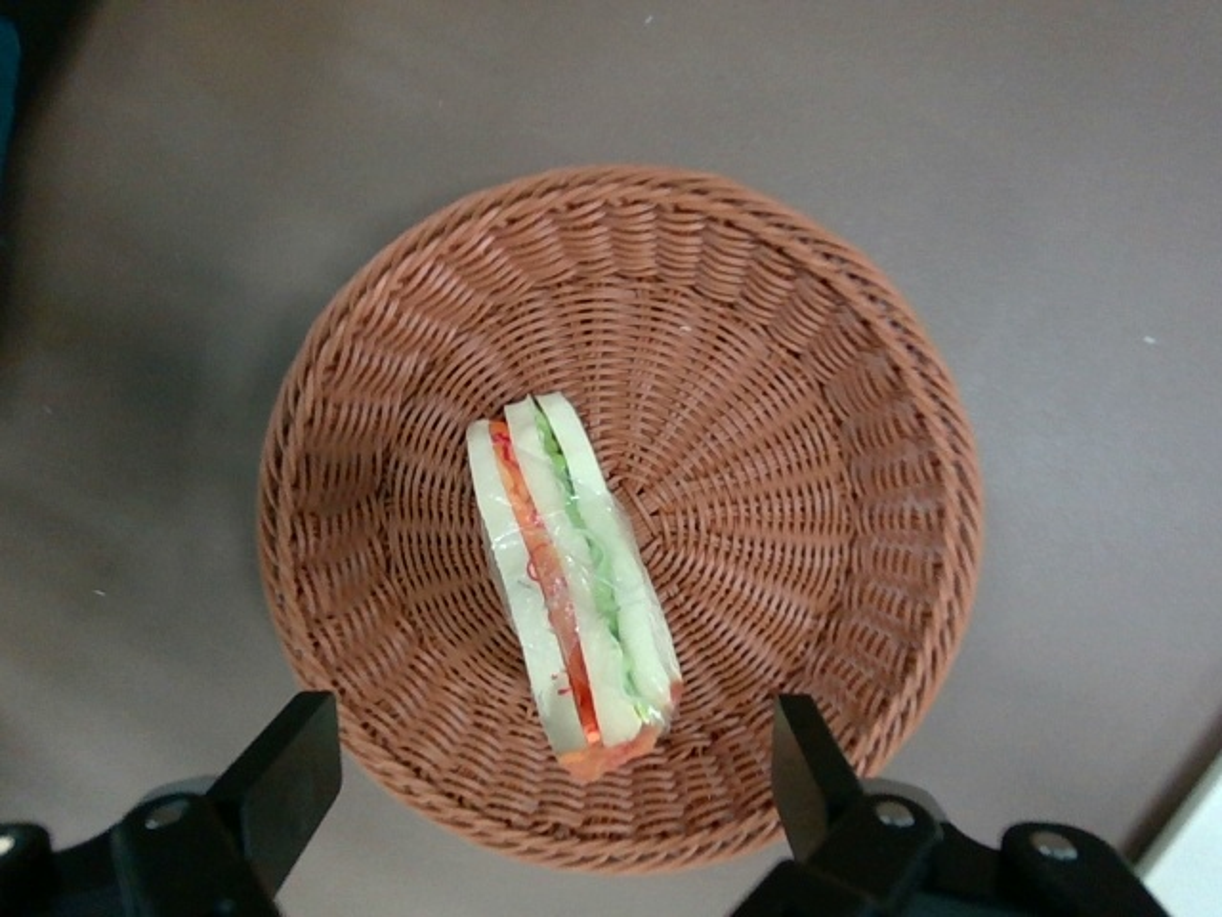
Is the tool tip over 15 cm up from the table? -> Yes.
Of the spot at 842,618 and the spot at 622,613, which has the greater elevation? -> spot at 622,613
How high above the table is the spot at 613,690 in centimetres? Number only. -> 11.8
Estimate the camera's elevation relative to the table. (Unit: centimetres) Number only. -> 34.5
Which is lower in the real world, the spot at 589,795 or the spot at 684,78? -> spot at 684,78
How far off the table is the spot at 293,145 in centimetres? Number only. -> 0.0
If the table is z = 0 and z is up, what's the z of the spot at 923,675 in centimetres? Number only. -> 5.8
